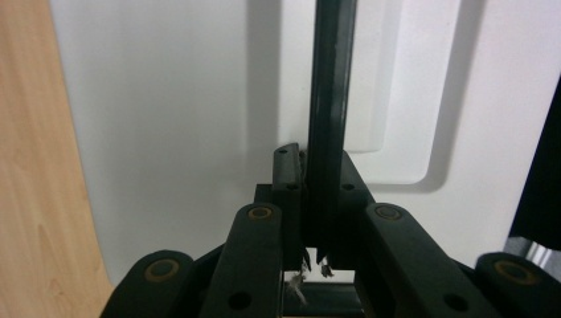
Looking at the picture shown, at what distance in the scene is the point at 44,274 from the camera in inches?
12.84

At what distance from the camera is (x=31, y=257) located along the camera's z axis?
1.039ft

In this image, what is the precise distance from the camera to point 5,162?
0.276 meters

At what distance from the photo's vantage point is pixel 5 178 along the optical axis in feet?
0.924

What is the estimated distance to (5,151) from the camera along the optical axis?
0.273m

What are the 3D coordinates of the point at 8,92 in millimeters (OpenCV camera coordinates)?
(-242, -60, 254)

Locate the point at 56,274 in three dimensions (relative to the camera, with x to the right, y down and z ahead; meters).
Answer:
(-0.257, 0.132, 0.327)

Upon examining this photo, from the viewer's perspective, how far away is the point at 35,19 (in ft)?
0.772

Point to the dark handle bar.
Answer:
(331, 80)

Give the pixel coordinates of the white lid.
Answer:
[172, 119]

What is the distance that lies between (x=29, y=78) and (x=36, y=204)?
128 millimetres

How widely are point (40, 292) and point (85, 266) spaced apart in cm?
6.9

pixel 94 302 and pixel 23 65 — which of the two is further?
pixel 94 302

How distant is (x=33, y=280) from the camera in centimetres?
32.8

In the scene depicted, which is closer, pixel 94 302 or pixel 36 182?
pixel 36 182

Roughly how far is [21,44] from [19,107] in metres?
0.057

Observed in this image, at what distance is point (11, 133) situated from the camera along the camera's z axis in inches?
10.50

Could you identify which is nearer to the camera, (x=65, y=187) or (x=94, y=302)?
(x=65, y=187)

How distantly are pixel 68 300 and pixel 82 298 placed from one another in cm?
1.7
